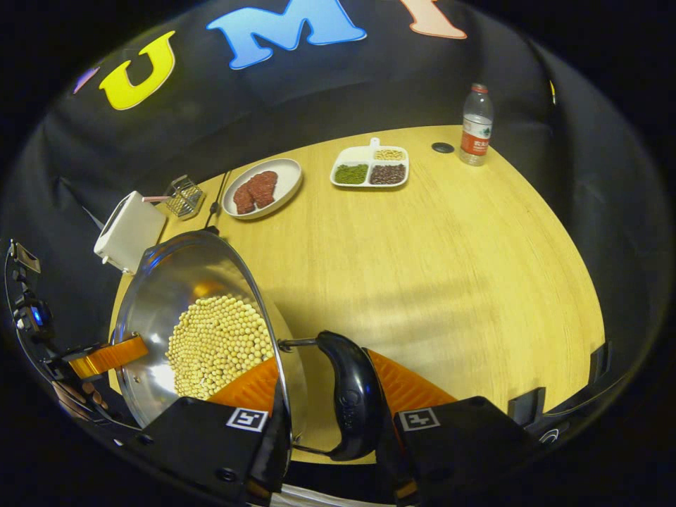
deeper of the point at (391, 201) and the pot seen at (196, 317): The point at (391, 201)
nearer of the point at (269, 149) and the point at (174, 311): The point at (174, 311)
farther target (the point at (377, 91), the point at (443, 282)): The point at (377, 91)
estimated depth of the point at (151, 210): 0.492 m
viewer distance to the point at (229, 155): 0.578 m
